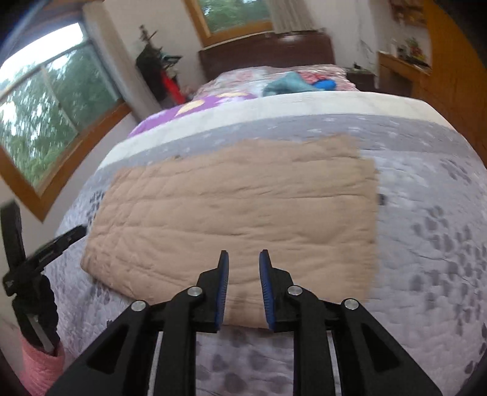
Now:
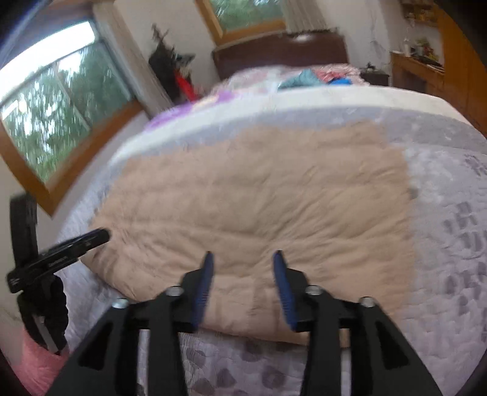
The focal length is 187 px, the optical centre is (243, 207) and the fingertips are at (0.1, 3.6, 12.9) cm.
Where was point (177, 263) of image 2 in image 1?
[169, 263]
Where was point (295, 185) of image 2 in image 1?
[273, 194]
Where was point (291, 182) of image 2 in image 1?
[270, 192]
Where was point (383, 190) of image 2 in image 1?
[354, 198]
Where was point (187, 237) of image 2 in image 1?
[177, 241]
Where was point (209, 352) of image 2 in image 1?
[203, 341]
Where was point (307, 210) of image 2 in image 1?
[284, 217]
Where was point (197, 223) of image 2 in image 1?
[186, 228]
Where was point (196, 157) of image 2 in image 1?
[183, 167]
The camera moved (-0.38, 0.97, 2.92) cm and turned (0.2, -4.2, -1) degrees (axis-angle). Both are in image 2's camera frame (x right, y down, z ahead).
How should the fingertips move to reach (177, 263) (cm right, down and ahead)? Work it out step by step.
Same point in image 1: (169, 263)
Lens distortion: small
With the camera's turn undone = (169, 263) rotated by (-0.2, 4.2, 1) degrees = (183, 261)
Shift in x = 183 - 177 = 6 px, too small to triangulate
Depth by eye ≈ 20.1 cm
Right of the camera ≈ -7.7 cm
Down from the camera ≈ 6.4 cm
Offset = (right, down, depth) - fingertips = (-7.7, 6.4, 20.1) - (0.1, 3.6, 12.9) = (-7.8, 2.8, 7.2) cm
Between the fingers? no
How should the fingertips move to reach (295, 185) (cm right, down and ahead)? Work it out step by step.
Same point in image 1: (273, 194)
Lens distortion: small
With the camera's turn undone = (273, 194) rotated by (-0.2, 4.2, 1) degrees = (287, 195)
Shift in y = 195 - 185 = 10 px
Pixels from centre = 195 - 207 = -12 px
Depth = (focal length × move down - pixels from centre × move ahead) / shift = (187 × 0.97 - (-12) × 2.92) / 10 = (181.39 - (-35.04)) / 10 = 216.43 / 10 = 21.6 cm
Right of the camera ≈ 6.1 cm
Down from the camera ≈ -2.7 cm
Offset = (right, down, depth) - fingertips = (6.1, -2.7, 21.6) - (0.1, 3.6, 12.9) = (6.0, -6.3, 8.7) cm
Between the fingers? no
